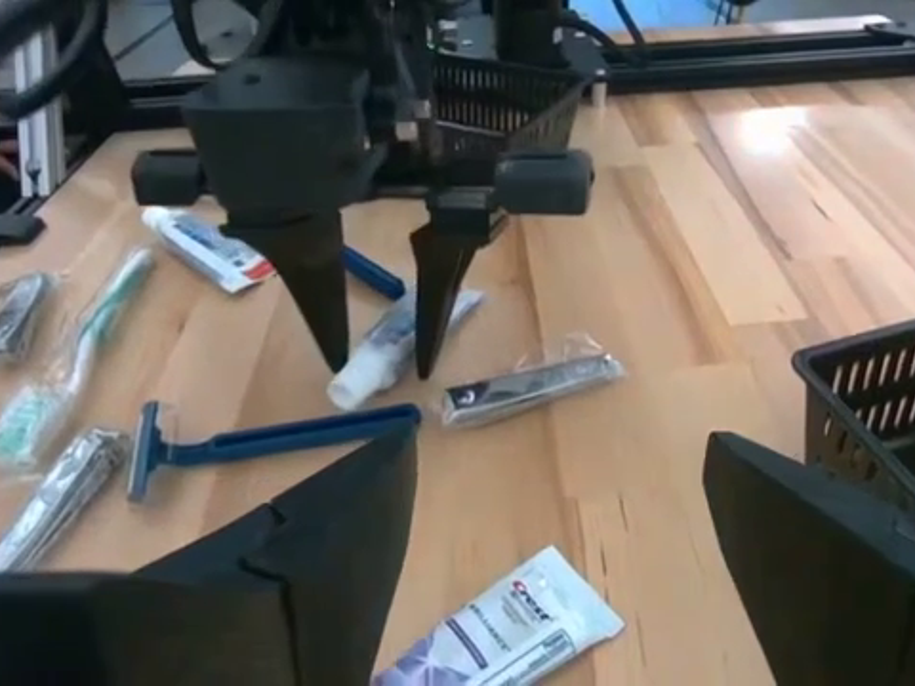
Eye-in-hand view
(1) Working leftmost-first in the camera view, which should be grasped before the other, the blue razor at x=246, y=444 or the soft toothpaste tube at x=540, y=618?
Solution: The blue razor
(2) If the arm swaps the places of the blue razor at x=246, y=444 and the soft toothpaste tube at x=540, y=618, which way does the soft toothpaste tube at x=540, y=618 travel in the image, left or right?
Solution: Left
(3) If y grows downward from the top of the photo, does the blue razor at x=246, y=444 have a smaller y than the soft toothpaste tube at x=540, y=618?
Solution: Yes
